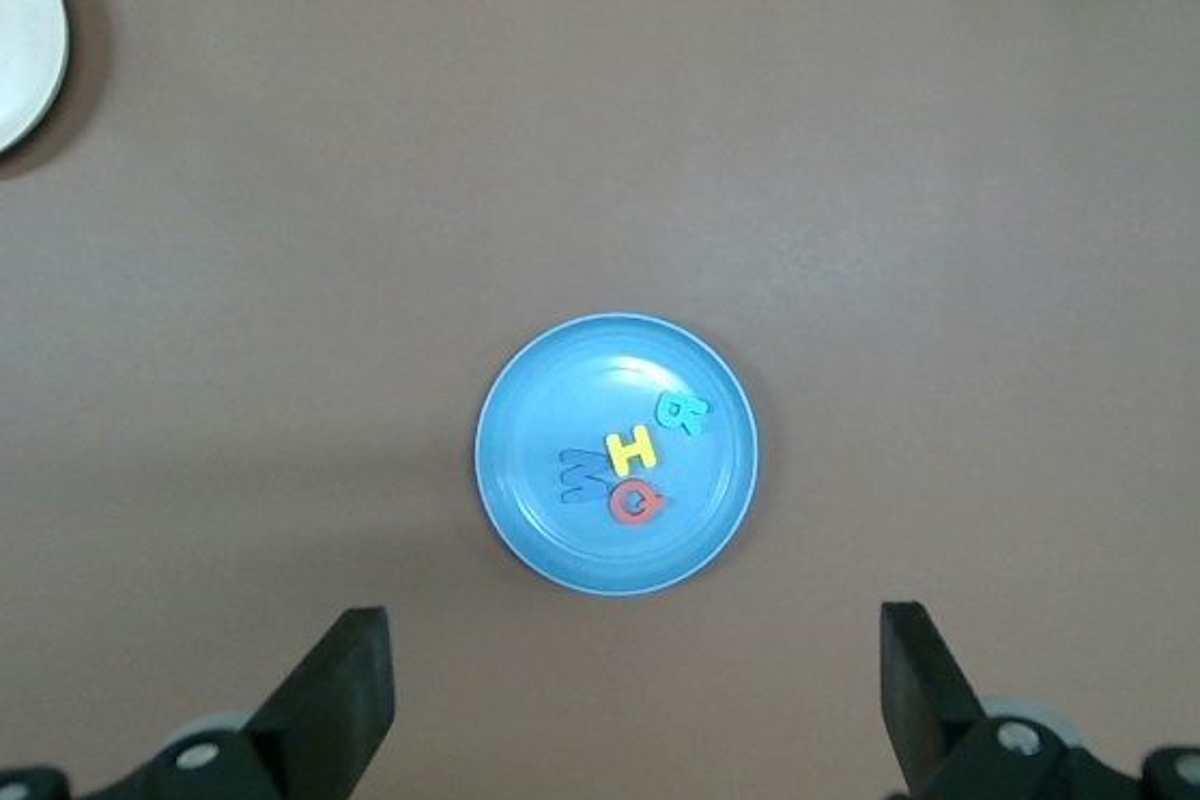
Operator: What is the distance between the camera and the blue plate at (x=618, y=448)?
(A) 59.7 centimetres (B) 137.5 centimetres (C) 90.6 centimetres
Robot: A
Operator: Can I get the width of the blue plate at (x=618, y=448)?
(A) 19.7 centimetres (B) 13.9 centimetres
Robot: A
